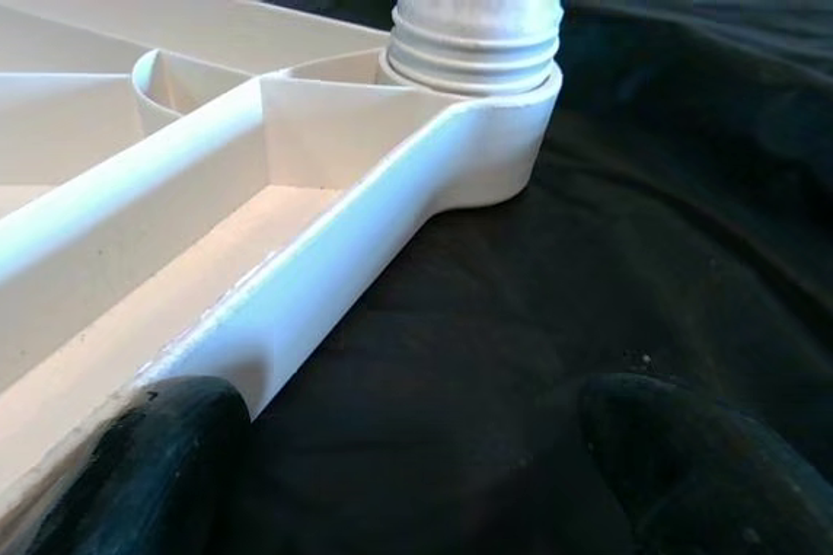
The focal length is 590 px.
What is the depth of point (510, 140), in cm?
16.8
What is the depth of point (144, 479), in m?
0.067
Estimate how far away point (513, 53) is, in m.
0.154
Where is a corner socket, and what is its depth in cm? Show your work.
Position in the image: (476, 88)
Endpoints: (388, 48), (557, 48)
Size in the image = 557 - 388 = 169 px
Actual size: about 4.7 cm
Distance from the camera = focal length * actual size / size in the image = 590 * 4.7 / 169 = 16.4 cm
